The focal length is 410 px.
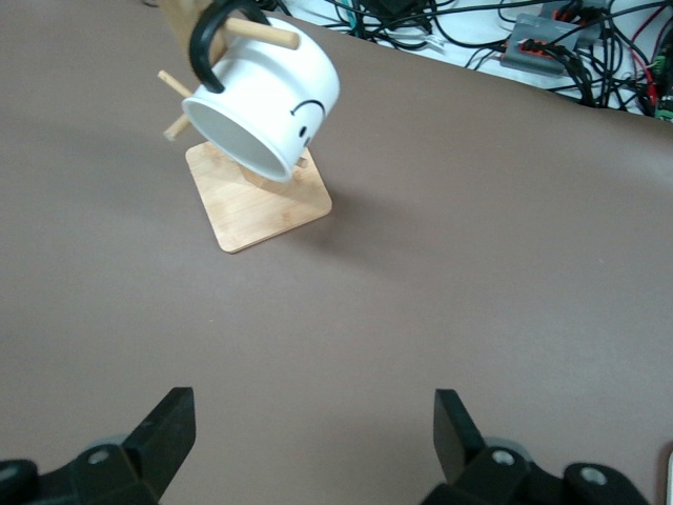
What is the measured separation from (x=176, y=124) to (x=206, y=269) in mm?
249

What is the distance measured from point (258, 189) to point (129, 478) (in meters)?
0.486

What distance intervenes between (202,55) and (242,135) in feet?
0.258

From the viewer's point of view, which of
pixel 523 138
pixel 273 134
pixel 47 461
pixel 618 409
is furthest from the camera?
pixel 523 138

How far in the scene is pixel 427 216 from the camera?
563mm

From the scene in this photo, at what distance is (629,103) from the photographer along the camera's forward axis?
24.05 inches

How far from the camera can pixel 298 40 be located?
0.768ft

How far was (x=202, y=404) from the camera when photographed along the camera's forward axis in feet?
1.655

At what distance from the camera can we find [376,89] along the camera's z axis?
23.59 inches

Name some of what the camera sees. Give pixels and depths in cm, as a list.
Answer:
- cup (279, 100): 27.9 cm
- grey box (536, 43): 58.1 cm

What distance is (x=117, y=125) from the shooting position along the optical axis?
0.576 meters

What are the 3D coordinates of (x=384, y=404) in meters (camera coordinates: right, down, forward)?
(0.056, 0.186, 0.512)

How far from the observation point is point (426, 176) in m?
0.575

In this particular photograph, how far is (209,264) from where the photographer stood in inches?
21.26

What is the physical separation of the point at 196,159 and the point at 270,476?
42.1cm

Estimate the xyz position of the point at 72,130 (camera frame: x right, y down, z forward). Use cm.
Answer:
(-37.9, -17.8, 57.2)

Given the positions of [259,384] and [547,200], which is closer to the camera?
[259,384]

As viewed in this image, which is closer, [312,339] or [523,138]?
[312,339]
